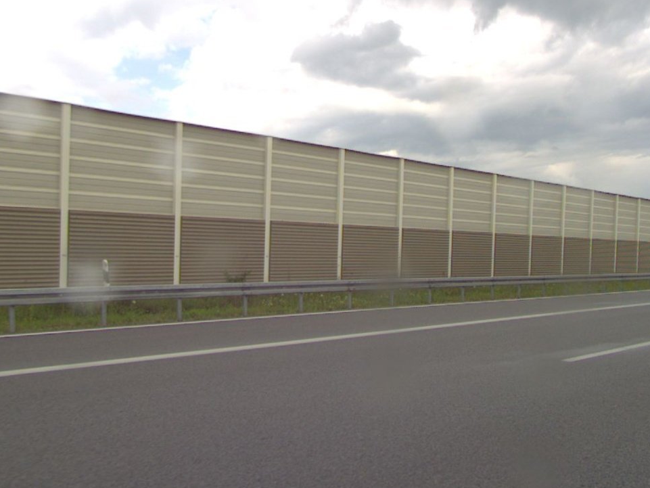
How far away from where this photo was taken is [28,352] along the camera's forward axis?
9.48 m

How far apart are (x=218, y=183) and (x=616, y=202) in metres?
33.7

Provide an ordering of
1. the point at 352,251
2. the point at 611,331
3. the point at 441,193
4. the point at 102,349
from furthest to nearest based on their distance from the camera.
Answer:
1. the point at 441,193
2. the point at 352,251
3. the point at 611,331
4. the point at 102,349

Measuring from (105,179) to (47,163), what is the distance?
1865 millimetres

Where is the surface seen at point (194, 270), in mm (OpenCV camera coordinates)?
(-4416, 860, 22311)

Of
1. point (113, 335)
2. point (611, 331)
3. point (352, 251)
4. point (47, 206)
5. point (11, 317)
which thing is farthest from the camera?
point (352, 251)

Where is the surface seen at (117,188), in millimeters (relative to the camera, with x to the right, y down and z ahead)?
(-6467, -1671, 20307)

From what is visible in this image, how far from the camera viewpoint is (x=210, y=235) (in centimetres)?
2276

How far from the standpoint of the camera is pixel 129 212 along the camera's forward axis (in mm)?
20418

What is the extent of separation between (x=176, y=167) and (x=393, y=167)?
1153 cm

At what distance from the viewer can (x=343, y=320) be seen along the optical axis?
49.1 feet

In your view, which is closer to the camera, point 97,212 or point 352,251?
point 97,212

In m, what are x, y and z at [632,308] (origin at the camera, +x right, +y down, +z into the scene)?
(8.39, 1.72, 19.59)

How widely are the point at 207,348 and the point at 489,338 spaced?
16.8 ft

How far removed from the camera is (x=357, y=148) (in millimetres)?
28387

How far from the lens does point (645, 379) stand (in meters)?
8.57

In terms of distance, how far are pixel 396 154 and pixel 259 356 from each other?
21809mm

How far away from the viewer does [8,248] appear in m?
17.7

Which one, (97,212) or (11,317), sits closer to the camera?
(11,317)

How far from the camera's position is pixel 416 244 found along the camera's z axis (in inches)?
1230

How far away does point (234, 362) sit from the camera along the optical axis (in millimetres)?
9039

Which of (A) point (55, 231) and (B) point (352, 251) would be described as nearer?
(A) point (55, 231)

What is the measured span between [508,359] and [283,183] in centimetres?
1655
